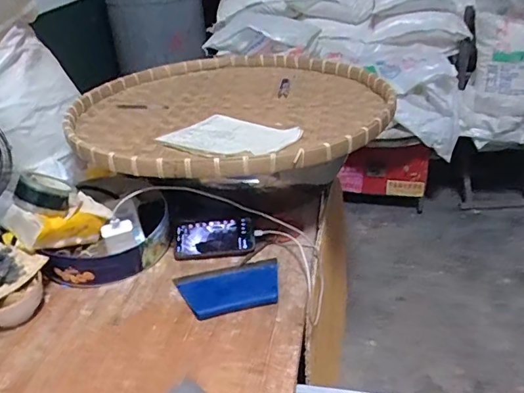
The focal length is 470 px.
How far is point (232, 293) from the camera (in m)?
0.839
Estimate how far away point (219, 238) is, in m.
0.938
